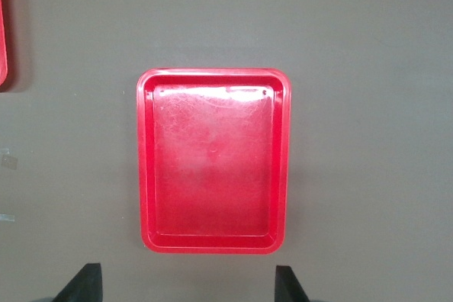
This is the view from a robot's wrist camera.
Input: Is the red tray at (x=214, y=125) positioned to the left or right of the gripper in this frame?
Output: Right.
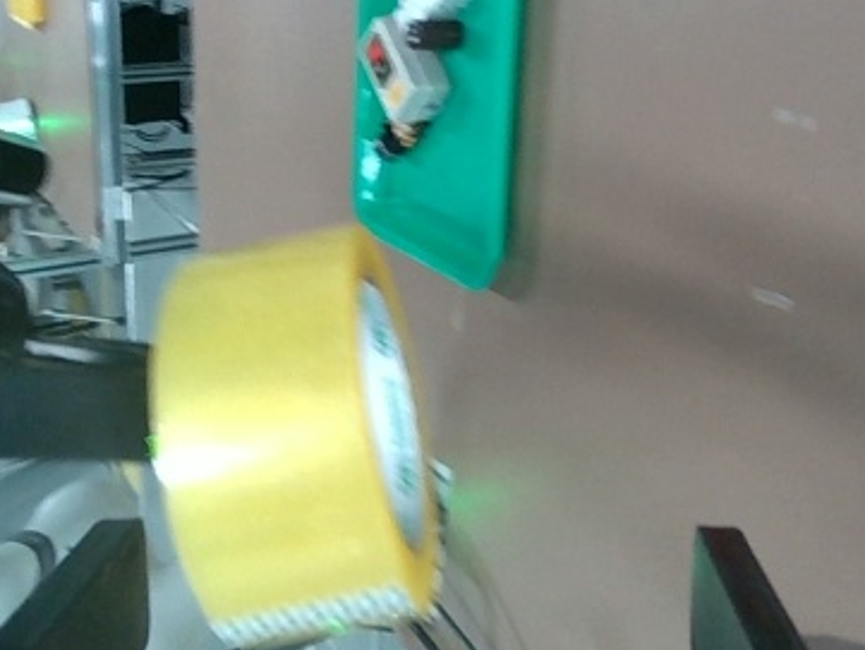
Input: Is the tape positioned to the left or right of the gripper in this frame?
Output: Left.
